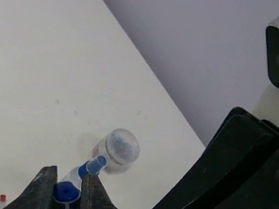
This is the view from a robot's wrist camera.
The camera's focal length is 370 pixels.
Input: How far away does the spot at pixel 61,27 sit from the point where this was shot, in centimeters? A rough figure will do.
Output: Measured from the camera, the spot at pixel 61,27 is 74 cm away.
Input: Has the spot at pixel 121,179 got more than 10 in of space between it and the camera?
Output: Yes.
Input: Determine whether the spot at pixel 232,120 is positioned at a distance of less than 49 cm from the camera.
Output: Yes.
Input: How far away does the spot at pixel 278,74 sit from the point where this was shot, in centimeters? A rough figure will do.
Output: The depth of the spot at pixel 278,74 is 19 cm.
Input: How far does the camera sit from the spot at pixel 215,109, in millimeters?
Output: The camera sees the spot at pixel 215,109 at a depth of 822 mm.
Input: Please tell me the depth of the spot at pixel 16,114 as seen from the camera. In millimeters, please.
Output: In this image, the depth of the spot at pixel 16,114 is roughly 550 mm.
